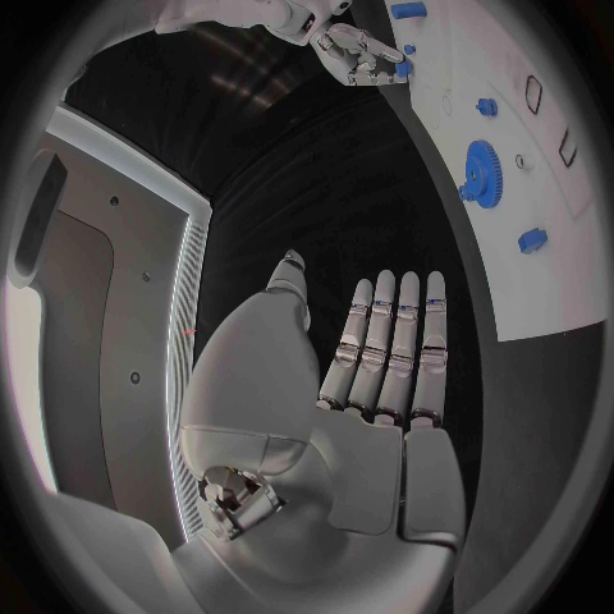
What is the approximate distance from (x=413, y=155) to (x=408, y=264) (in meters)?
0.416

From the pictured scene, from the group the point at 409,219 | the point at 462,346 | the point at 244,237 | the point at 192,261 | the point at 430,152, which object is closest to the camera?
the point at 430,152

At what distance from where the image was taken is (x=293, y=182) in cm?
87.5

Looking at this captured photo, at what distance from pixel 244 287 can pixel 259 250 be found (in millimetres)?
184

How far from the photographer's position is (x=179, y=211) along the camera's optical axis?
1.201m

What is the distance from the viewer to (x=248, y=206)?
3.478 feet

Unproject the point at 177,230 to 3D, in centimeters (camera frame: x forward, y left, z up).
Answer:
(118.4, 116.3, 52.0)

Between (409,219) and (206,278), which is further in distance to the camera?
(206,278)

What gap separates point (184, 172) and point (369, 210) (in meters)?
1.592

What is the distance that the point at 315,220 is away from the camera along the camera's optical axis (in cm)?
75.0

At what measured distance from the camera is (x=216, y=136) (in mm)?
961

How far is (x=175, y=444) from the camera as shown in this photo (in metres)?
0.905

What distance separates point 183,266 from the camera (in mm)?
1199

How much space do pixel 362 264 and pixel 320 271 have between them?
6.85 inches

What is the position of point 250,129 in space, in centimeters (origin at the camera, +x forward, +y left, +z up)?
(98.3, 45.1, 104.3)

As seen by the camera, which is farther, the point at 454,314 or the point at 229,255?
the point at 229,255

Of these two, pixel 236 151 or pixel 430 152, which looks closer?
pixel 430 152

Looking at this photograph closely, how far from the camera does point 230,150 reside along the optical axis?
1.087 metres

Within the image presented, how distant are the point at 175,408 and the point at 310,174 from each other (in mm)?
1578

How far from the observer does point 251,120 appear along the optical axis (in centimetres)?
93.1

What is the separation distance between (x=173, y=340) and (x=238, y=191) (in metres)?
1.072

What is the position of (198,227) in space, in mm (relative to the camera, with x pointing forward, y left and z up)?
(1322, 1021, 574)

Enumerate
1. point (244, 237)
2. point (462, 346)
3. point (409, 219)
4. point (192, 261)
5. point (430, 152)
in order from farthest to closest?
point (192, 261), point (244, 237), point (409, 219), point (462, 346), point (430, 152)
